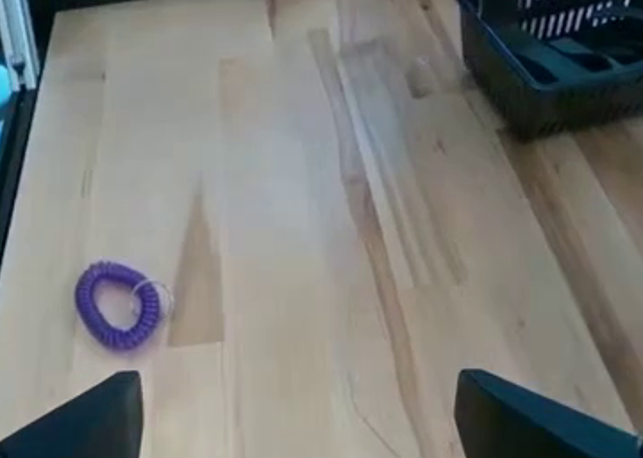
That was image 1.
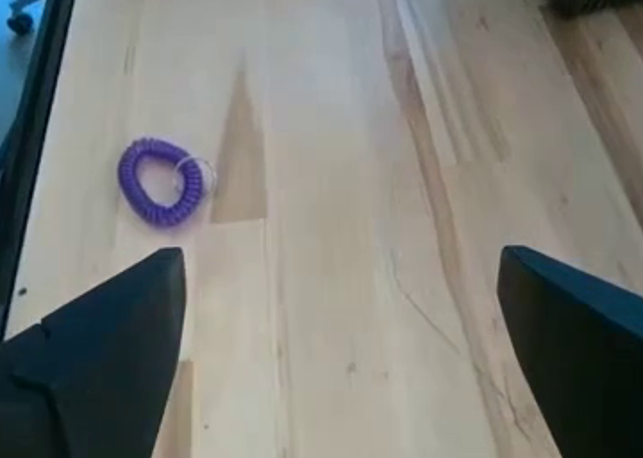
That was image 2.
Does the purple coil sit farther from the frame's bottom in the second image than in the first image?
yes
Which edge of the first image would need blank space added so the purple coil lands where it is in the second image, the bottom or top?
bottom
